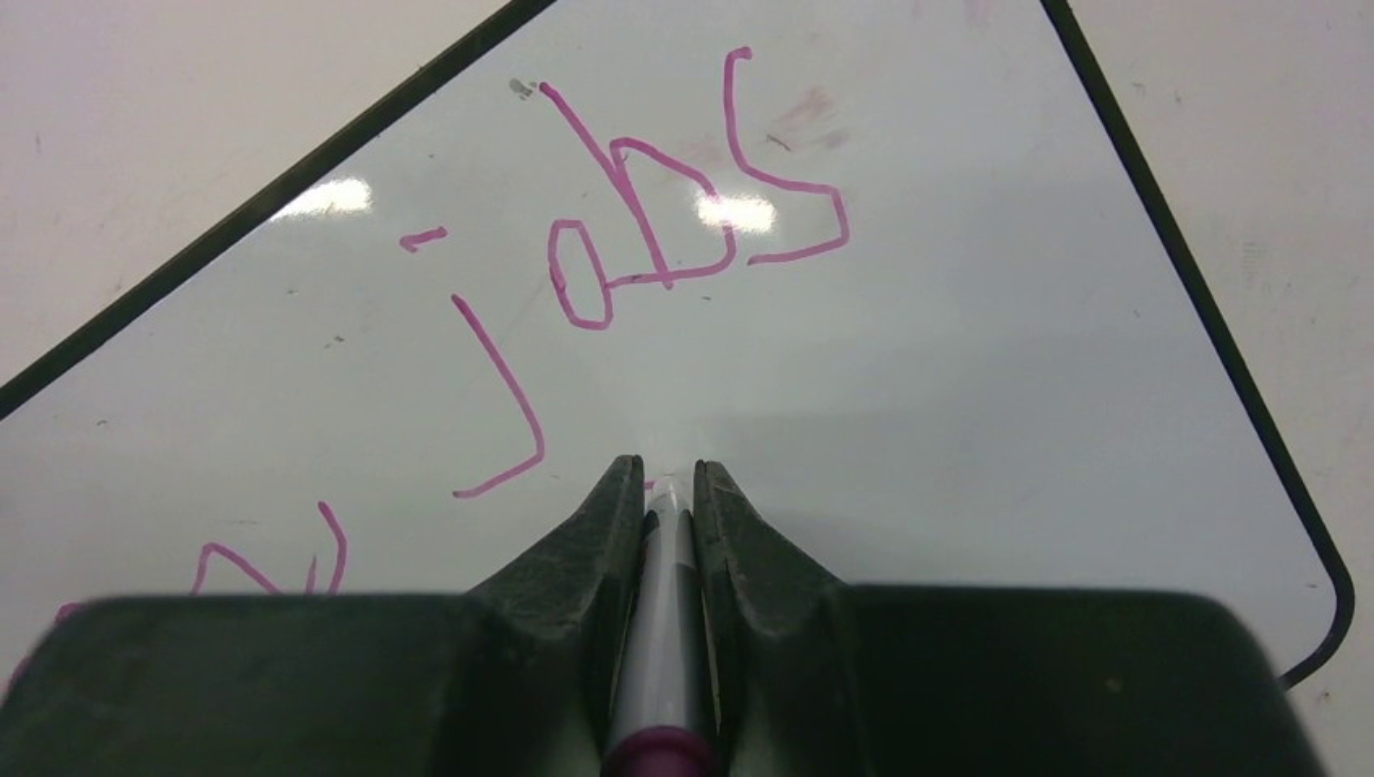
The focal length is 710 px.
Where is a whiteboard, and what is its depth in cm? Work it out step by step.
Position in the image: (741, 233)
Endpoints: (85, 329), (1231, 342)
Span in the image = √((1231 − 85)² + (342 − 329)²) = 1146 px
Real span ≈ 29.7 cm
Distance = focal length × real span ÷ span in the image = 710 × 29.7 ÷ 1146 = 18.4 cm
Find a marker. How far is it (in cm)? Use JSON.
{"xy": [660, 737], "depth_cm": 7.2}
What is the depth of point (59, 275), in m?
0.413
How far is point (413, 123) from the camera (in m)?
0.163
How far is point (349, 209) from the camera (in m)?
0.165
